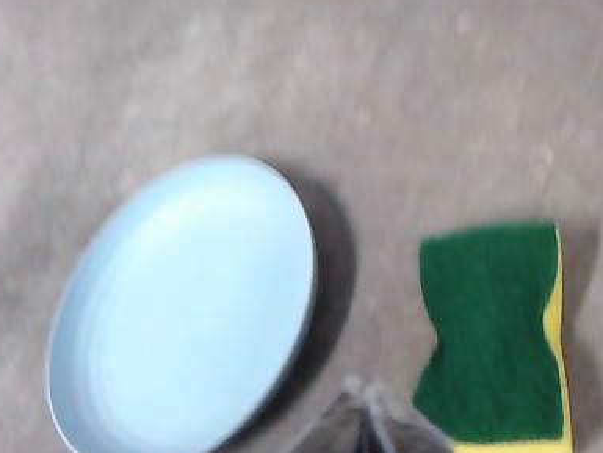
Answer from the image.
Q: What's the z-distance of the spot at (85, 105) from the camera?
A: 63.2 cm
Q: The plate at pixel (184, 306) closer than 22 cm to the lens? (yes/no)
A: no
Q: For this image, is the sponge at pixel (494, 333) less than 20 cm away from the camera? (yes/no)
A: no
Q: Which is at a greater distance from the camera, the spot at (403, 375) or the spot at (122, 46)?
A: the spot at (122, 46)
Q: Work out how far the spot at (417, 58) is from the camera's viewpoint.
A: 43.9 cm
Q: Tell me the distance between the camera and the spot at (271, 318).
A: 40.1 cm
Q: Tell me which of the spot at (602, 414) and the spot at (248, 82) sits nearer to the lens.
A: the spot at (602, 414)
